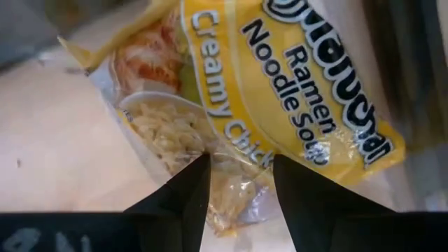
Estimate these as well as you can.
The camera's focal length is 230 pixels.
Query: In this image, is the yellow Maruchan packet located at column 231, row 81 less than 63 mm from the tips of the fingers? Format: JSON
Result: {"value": true}
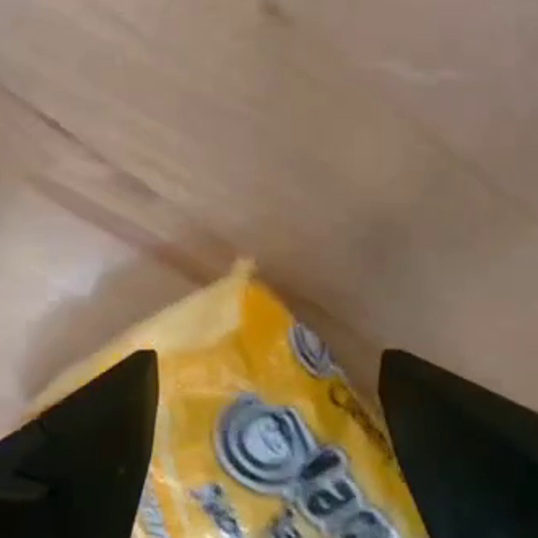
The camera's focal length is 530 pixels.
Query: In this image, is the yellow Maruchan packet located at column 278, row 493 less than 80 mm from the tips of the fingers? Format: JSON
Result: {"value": true}
